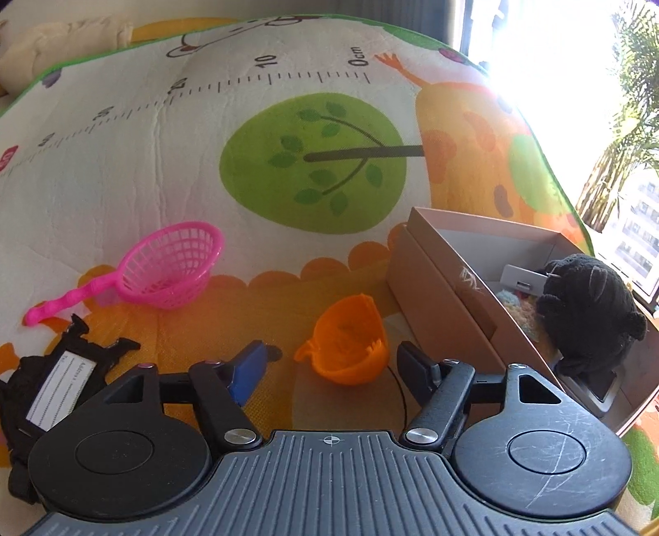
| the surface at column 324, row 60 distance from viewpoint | 28.2 cm. |
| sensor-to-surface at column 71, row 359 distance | 12.0 cm. |
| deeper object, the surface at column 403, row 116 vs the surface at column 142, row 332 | The surface at column 403, row 116. |
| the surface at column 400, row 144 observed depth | 26.7 cm. |
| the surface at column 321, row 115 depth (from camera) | 25.7 cm. |
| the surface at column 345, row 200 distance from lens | 25.8 cm. |
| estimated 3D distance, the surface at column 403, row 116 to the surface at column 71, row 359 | 33.3 cm. |
